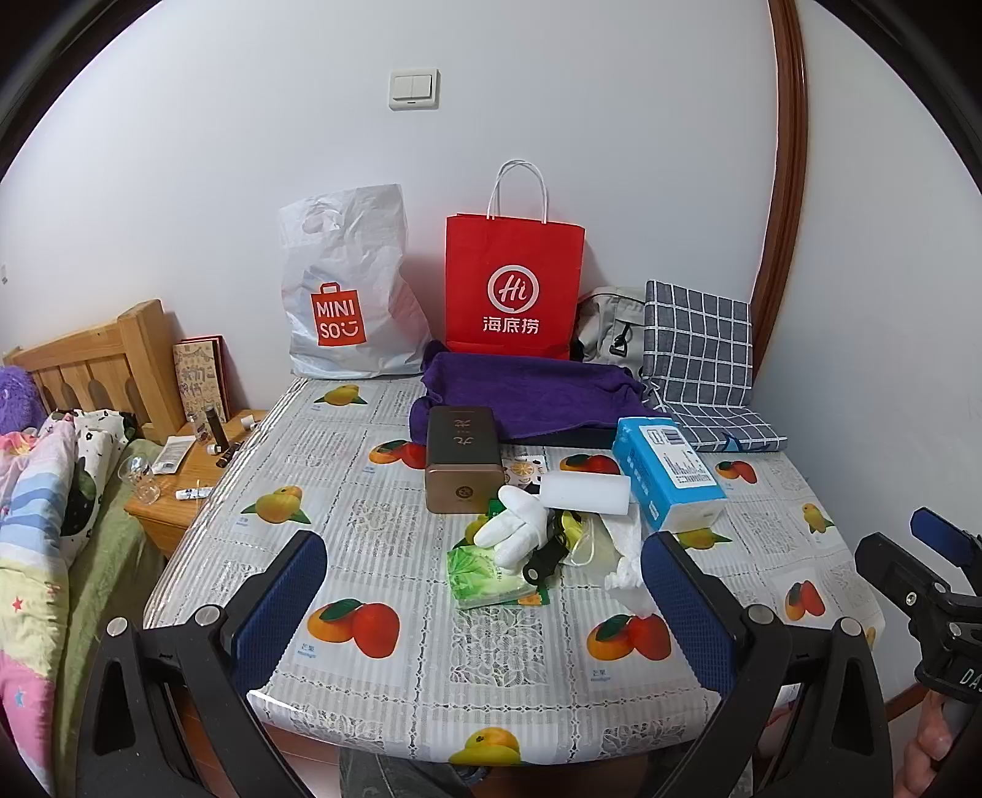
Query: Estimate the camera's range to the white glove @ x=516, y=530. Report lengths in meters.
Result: 0.326
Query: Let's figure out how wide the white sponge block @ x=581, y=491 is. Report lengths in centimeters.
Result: 3.5
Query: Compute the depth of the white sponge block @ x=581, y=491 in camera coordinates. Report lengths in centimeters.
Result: 32.1
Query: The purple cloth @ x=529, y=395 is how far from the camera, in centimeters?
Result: 61.8
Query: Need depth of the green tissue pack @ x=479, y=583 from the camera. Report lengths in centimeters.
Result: 30.7
